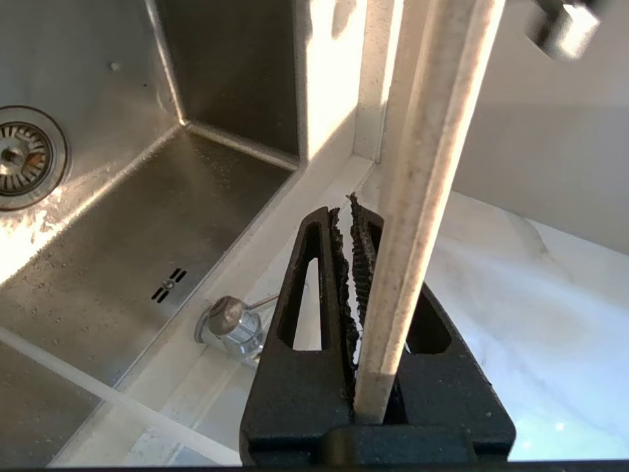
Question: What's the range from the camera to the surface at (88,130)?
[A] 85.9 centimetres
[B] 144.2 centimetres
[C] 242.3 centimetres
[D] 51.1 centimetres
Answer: [D] 51.1 centimetres

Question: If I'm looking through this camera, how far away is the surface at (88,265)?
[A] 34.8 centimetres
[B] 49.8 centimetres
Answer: [B] 49.8 centimetres

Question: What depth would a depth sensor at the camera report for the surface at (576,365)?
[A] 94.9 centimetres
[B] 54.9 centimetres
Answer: [B] 54.9 centimetres

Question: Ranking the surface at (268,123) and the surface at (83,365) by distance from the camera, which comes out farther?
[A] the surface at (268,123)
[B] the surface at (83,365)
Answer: [A] the surface at (268,123)

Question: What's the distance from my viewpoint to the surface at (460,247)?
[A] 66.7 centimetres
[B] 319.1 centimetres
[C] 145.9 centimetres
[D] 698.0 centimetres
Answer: [A] 66.7 centimetres

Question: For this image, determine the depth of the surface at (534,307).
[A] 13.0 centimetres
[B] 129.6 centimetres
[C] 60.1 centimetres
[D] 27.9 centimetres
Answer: [C] 60.1 centimetres

